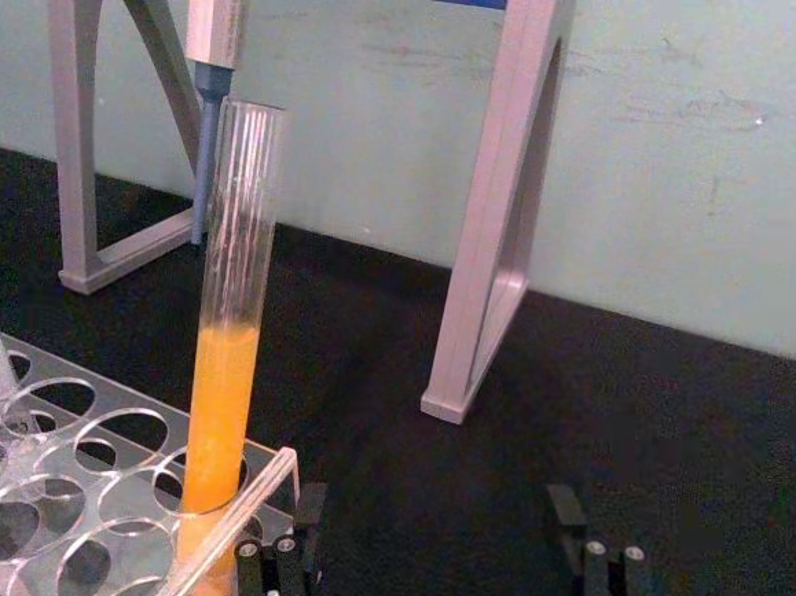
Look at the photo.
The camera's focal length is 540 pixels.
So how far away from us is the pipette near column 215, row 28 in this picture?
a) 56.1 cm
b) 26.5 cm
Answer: b)
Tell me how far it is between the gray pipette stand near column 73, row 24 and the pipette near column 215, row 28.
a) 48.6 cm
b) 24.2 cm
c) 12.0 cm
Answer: c)
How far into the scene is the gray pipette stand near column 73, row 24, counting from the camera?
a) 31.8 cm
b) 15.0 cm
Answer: a)
